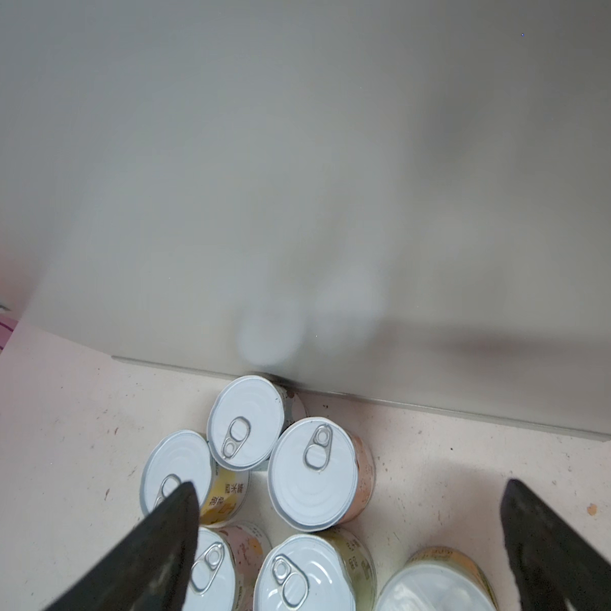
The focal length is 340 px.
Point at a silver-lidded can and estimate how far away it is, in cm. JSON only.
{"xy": [178, 461], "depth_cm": 30.3}
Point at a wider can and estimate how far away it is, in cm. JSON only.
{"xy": [440, 580], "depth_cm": 19.3}
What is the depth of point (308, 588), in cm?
23.4
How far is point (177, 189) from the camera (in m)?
0.08
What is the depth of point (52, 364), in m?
0.50
